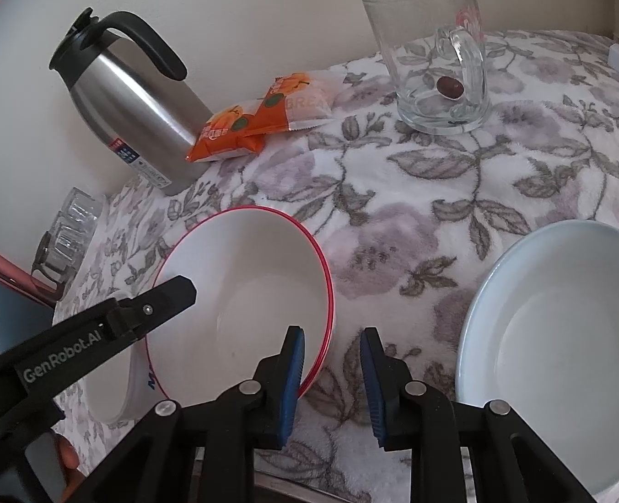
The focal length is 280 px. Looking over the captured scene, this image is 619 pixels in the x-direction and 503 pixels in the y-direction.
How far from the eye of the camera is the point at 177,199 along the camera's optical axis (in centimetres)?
33.1

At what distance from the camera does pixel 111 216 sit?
46.5 cm

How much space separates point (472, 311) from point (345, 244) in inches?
4.23

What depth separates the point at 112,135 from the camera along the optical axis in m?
0.25

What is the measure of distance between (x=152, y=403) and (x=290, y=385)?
0.15 metres

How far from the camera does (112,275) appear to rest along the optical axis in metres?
0.35

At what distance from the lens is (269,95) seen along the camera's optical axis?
259mm

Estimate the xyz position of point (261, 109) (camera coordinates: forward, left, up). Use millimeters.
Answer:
(255, 50, 143)

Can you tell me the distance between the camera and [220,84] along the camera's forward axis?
0.36m

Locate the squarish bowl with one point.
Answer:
(109, 400)

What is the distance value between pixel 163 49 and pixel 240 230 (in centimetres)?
21.3

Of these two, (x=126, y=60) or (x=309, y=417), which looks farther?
(x=126, y=60)

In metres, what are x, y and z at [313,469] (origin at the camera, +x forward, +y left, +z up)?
(0.127, 0.000, -0.126)

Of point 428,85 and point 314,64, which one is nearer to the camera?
point 428,85

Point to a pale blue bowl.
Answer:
(570, 350)

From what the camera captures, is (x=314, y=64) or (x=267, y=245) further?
(x=314, y=64)

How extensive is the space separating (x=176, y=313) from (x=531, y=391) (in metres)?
0.18

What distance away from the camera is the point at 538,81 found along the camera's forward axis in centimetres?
16.5

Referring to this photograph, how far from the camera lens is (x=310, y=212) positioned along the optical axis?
21.0 centimetres
